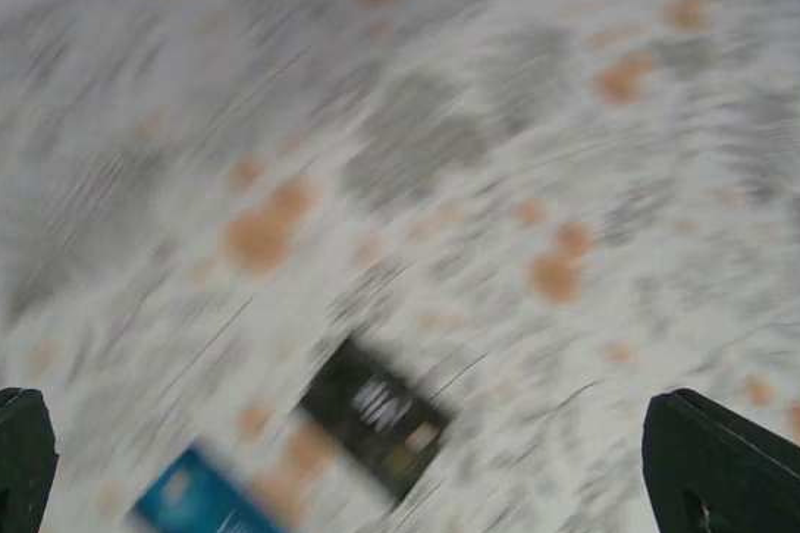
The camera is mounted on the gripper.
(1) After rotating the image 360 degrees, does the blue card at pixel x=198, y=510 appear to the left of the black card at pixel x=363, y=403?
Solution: yes
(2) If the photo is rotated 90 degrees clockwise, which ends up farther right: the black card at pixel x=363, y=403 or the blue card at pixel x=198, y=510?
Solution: the black card
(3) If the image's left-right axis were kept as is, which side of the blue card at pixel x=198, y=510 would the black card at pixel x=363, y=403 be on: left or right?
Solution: right
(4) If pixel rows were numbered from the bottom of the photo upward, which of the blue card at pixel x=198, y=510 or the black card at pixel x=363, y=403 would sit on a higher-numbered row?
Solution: the black card
